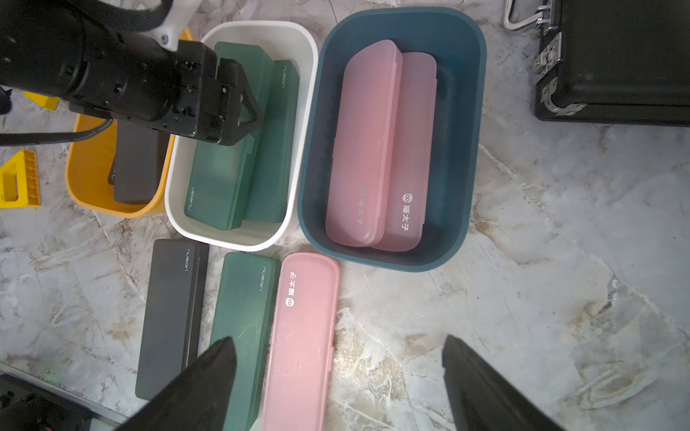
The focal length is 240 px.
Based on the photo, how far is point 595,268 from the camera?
0.817 feet

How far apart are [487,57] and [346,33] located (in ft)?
0.565

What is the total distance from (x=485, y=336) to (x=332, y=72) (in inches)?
12.76

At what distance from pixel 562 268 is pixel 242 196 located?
0.363 metres

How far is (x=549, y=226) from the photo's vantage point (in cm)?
26.1

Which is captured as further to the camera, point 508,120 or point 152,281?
point 152,281

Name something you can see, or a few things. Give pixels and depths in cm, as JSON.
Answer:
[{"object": "yellow bin", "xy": [89, 179], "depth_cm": 33.7}, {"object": "black pencil cases", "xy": [136, 168], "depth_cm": 31.4}, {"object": "black briefcase", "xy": [616, 63], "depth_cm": 20.6}, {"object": "loose pink pencil case", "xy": [303, 343], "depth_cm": 28.7}]

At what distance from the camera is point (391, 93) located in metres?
0.255

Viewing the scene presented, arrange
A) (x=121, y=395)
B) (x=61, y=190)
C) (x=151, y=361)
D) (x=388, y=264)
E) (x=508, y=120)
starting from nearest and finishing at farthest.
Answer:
(x=388, y=264), (x=508, y=120), (x=151, y=361), (x=121, y=395), (x=61, y=190)

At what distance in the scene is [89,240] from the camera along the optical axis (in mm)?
396

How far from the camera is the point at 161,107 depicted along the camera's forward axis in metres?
0.183

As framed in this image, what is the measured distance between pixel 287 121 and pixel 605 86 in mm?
310

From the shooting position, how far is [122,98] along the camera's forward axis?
6.20 inches

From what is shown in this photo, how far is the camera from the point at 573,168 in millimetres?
261

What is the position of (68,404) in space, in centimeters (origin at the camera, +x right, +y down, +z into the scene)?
(-41.1, 26.9, 36.6)

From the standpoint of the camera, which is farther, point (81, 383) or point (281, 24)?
point (81, 383)

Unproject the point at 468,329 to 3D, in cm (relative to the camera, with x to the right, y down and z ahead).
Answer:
(14.4, 11.9, 26.9)

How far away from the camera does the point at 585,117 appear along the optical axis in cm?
24.3
